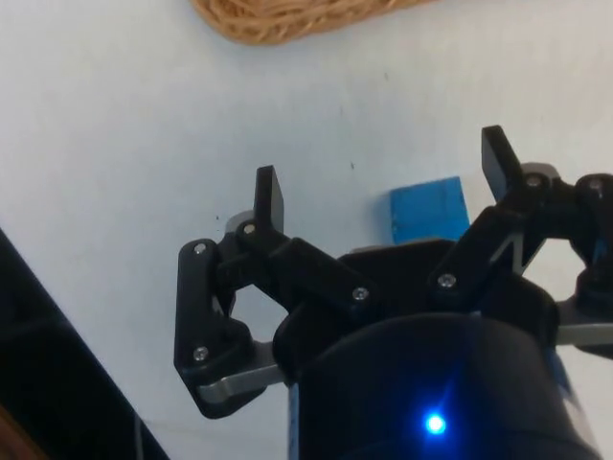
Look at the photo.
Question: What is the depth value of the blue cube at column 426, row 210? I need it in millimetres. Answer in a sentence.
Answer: The blue cube at column 426, row 210 is at a depth of 382 mm.

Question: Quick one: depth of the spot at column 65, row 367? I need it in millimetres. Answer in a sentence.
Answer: The spot at column 65, row 367 is at a depth of 682 mm.

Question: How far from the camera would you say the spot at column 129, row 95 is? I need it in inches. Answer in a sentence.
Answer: Along the camera's viewing axis, the spot at column 129, row 95 is 15.3 in out.

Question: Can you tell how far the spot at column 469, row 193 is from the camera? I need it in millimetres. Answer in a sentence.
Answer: The spot at column 469, row 193 has a depth from the camera of 412 mm.

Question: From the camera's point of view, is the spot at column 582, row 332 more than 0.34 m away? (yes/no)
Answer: no

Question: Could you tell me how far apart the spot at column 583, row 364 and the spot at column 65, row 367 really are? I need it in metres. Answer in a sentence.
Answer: The spot at column 583, row 364 and the spot at column 65, row 367 sit about 0.550 m from each other.

